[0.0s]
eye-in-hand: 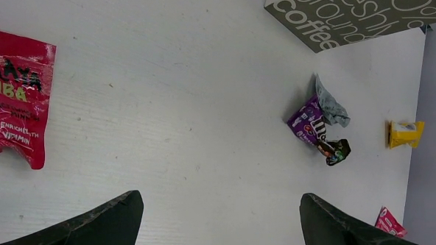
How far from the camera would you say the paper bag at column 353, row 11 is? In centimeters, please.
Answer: Relative to the camera, the paper bag at column 353, row 11 sits at a depth of 36.2 centimeters.
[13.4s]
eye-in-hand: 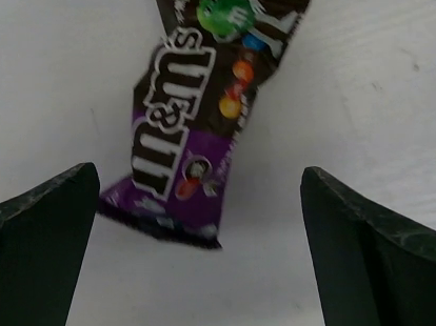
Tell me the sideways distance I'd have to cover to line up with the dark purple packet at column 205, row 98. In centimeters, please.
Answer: The horizontal offset in the image from the tool tip to the dark purple packet at column 205, row 98 is 0.2 centimeters right.
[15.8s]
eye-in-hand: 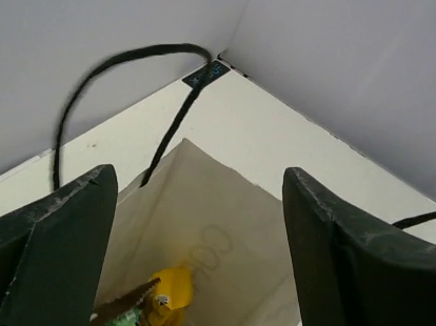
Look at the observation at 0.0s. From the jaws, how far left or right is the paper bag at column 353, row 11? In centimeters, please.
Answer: The TCP must translate sideways to align with the paper bag at column 353, row 11, by 16.0 centimeters right.
